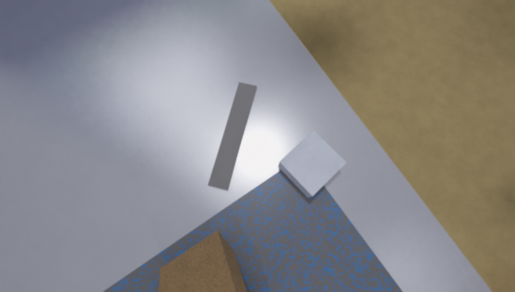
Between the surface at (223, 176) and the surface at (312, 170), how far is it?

About 13.0 cm.

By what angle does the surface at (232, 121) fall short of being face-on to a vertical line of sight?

About 0°.

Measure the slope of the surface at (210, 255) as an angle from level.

About 52°.

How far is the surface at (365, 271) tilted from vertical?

About 90°.

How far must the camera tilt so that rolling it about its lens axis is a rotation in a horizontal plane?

About 15°.

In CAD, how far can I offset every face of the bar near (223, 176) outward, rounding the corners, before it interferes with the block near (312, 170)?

About 6.3 cm.

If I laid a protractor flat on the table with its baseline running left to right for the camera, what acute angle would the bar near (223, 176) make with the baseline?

About 76°.

